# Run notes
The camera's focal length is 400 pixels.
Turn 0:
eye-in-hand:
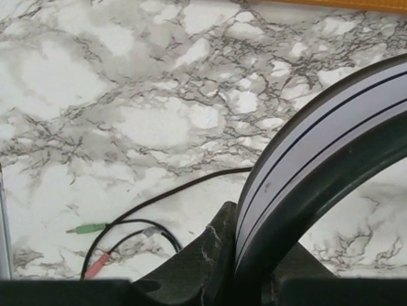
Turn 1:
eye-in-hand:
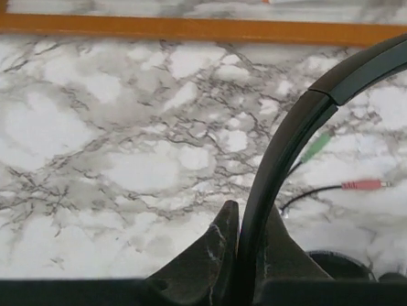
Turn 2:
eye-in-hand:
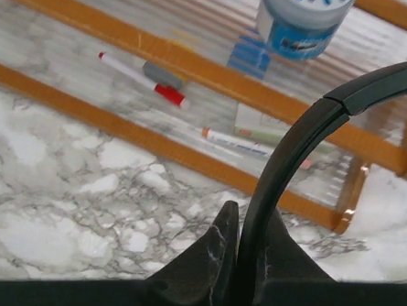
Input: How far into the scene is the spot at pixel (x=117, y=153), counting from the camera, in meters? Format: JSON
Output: {"value_m": 0.458}
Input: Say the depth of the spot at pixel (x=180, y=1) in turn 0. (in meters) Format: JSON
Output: {"value_m": 0.405}
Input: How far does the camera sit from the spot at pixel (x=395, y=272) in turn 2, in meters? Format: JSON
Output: {"value_m": 0.423}
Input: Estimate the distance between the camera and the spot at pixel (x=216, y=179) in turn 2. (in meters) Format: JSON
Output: {"value_m": 0.431}
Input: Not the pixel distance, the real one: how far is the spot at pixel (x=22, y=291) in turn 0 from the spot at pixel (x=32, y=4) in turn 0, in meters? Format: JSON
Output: {"value_m": 0.496}
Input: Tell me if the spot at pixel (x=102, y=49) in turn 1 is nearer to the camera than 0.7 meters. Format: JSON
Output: {"value": true}
